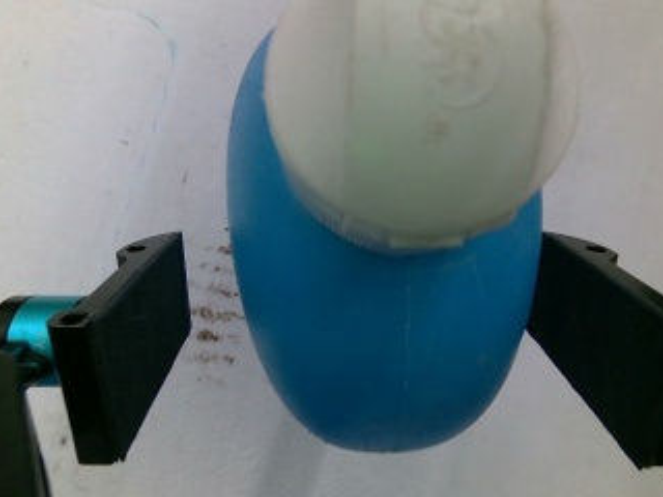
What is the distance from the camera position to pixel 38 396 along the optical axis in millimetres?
219

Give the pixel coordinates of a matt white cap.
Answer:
[419, 114]

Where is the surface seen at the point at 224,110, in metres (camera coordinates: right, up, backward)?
(-0.058, 0.075, -0.244)

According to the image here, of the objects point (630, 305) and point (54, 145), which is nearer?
point (630, 305)

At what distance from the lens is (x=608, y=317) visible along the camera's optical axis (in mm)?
83

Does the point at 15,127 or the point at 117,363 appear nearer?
the point at 117,363

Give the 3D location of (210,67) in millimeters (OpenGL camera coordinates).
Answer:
(-67, 101, -247)

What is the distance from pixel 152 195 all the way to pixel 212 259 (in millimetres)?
48

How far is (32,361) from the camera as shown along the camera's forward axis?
0.073 metres

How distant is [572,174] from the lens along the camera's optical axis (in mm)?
244

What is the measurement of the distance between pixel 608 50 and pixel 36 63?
32.1cm

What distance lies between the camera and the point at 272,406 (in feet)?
0.728

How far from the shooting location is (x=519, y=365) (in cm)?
22.9

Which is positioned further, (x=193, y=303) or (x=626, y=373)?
(x=193, y=303)

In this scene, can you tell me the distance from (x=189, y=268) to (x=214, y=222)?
0.088 ft

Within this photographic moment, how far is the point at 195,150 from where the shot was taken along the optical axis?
240mm

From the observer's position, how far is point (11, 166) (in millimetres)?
236

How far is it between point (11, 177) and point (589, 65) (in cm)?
32.3
